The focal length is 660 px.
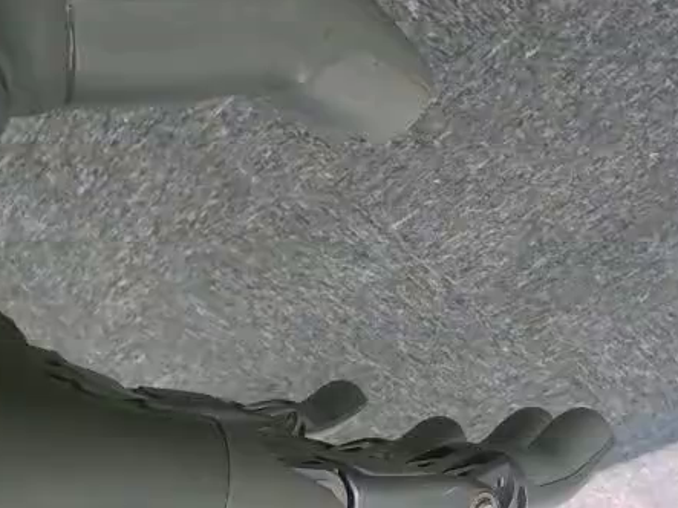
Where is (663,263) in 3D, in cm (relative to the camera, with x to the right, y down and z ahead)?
(42.3, 1.2, 81.7)

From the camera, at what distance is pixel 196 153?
0.829m

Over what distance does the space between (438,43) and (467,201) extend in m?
0.199

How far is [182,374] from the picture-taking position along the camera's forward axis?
43.34 inches

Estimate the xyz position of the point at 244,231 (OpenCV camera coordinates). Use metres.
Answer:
(-0.120, -0.028, 0.892)

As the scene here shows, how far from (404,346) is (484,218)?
26.1cm

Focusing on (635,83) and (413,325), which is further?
(413,325)

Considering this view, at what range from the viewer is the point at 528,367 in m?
0.971

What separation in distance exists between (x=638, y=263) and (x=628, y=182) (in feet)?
0.426

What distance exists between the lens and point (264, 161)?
2.687 ft

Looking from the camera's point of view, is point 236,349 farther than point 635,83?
Yes

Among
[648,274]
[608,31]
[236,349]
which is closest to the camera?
[608,31]

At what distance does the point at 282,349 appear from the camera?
1028mm

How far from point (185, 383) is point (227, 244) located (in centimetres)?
32.2

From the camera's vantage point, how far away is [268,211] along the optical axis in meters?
0.867

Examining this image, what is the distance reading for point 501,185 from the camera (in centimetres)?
78.6

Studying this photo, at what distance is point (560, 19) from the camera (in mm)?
654

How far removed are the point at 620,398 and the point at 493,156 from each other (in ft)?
1.597

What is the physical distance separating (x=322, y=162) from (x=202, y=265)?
0.248 meters

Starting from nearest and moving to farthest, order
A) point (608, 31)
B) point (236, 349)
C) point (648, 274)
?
point (608, 31)
point (648, 274)
point (236, 349)

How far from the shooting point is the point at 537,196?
0.785 m

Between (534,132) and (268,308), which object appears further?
(268,308)

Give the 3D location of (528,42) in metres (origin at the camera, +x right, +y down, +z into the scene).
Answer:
(0.196, -0.218, 0.674)
